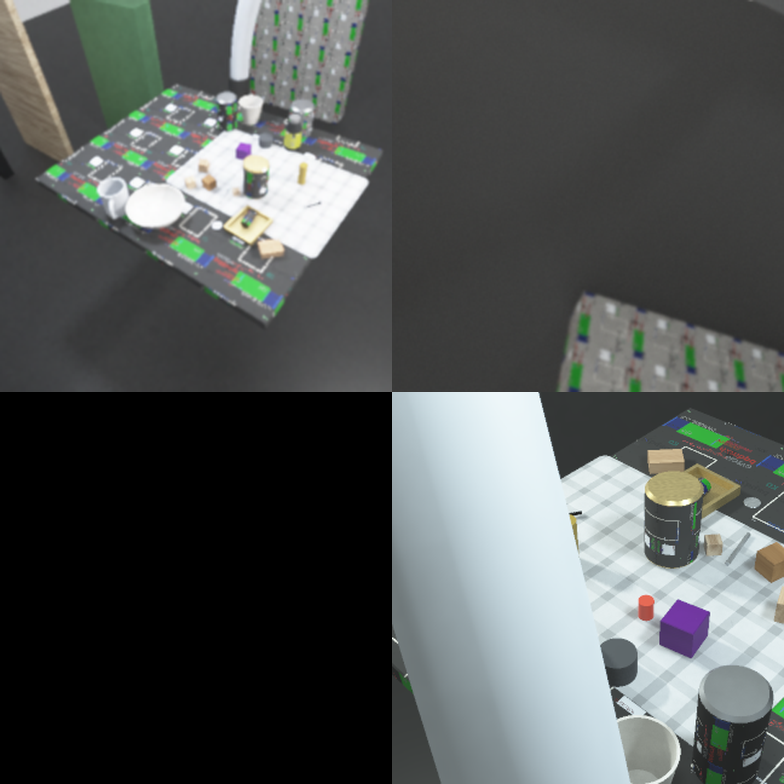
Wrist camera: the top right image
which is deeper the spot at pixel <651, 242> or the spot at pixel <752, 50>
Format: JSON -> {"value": "spot at pixel <651, 242>"}
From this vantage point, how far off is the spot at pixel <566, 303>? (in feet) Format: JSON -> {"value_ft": 6.3}
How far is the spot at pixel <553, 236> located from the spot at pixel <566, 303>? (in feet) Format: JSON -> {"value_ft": 0.9}
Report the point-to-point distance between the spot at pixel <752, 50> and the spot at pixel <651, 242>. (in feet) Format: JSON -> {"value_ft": 2.1}
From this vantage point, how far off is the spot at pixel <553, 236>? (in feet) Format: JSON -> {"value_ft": 5.8}
